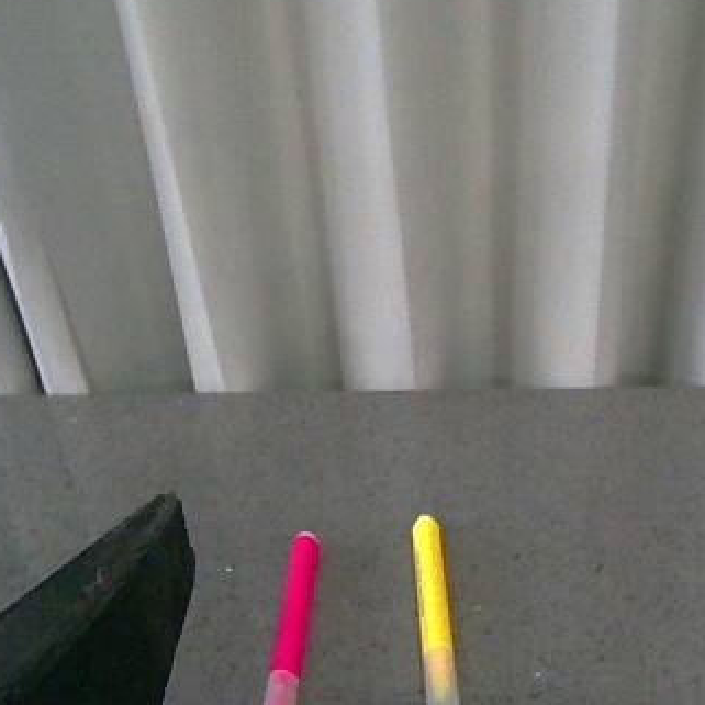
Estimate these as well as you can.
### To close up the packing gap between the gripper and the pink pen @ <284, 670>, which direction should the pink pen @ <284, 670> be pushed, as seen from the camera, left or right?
Right

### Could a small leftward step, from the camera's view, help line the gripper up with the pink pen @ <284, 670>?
Yes

